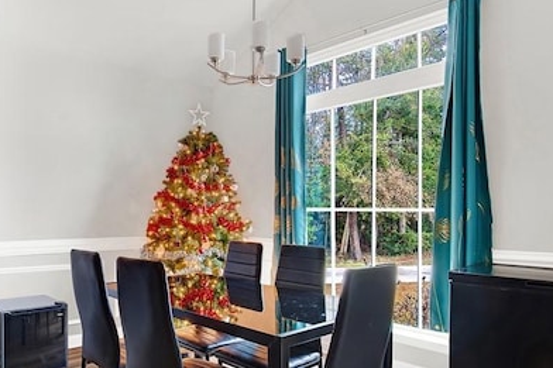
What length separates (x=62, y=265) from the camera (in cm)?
395

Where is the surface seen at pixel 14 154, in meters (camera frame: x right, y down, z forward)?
(-2.23, -0.26, 3.70)

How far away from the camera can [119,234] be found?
442cm

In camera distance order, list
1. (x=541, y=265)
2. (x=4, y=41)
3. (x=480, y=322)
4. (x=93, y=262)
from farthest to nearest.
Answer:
(x=4, y=41), (x=541, y=265), (x=480, y=322), (x=93, y=262)

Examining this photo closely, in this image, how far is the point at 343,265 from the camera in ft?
13.6

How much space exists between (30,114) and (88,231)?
118 centimetres

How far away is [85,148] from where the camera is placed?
13.8ft

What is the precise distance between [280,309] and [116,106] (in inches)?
120

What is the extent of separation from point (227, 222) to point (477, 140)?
2.19m

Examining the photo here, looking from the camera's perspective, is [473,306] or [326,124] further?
[326,124]

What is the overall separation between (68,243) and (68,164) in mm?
727

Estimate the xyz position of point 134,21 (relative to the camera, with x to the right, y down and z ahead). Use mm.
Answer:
(-1256, -1423, 4022)

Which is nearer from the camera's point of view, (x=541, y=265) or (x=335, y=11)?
(x=541, y=265)

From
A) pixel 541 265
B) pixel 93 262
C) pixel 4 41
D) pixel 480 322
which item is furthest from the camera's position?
pixel 4 41

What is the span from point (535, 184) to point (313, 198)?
1.78 metres

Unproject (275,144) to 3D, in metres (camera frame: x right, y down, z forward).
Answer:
(-0.03, -0.36, 4.40)

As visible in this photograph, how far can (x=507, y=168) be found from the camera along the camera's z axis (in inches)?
125

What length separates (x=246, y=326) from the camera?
5.98 feet

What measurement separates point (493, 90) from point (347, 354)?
221cm

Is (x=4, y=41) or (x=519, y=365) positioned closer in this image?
(x=519, y=365)

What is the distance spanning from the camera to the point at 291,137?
165 inches

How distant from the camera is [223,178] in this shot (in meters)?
4.55

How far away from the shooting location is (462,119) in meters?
3.23
